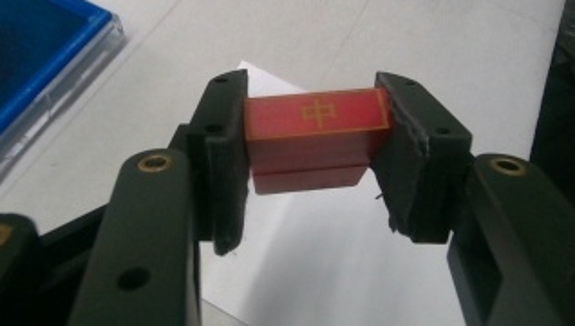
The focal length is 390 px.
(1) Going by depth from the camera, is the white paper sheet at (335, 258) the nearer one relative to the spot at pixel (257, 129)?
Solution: No.
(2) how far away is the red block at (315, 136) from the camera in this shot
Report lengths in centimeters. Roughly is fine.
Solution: 10 cm.
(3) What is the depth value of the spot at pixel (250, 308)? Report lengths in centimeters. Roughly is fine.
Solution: 15 cm.
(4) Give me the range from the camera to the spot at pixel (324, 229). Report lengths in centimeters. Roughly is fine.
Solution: 17 cm.
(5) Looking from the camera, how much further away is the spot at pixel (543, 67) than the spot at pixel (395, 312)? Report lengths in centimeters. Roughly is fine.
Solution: 6 cm.
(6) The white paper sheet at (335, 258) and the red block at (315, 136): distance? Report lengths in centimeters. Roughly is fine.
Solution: 8 cm.
